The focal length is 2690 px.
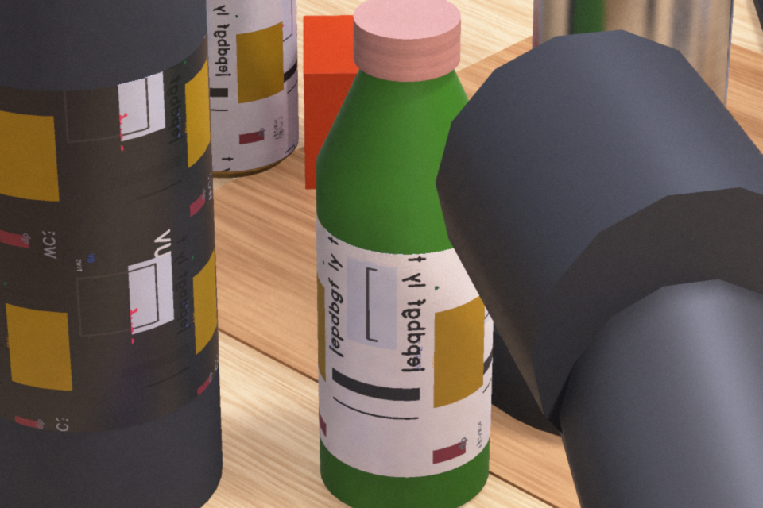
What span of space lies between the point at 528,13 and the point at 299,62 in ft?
0.34

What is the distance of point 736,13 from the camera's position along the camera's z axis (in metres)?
1.11

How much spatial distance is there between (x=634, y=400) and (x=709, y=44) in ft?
1.27

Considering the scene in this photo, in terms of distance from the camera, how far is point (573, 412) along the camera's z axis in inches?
17.05

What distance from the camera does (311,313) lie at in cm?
90.4

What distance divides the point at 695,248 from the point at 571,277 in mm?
21

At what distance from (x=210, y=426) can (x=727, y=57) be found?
0.627 ft

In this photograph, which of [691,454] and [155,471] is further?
[155,471]

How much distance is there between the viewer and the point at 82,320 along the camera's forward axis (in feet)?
2.48

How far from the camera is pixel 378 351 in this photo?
2.543ft

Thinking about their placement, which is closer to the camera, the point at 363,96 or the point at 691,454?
the point at 691,454

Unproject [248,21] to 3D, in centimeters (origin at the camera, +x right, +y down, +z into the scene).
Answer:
(-4.7, -8.2, 95.1)

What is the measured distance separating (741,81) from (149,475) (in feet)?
1.19

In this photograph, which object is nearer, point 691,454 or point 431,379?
point 691,454

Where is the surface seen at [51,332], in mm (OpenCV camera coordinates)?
(-93, 22, 758)

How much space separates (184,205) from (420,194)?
0.07 metres

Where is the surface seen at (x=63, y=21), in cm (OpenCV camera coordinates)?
(-8.3, -6.1, 70.8)

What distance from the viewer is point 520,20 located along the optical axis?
110.3 cm

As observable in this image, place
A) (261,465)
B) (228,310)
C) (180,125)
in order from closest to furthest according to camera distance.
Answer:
(180,125)
(261,465)
(228,310)

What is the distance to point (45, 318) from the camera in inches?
29.76

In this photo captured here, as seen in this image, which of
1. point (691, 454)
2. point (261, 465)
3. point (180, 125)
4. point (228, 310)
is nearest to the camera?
point (691, 454)

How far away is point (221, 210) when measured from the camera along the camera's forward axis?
964 millimetres

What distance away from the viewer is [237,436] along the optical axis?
0.84 m
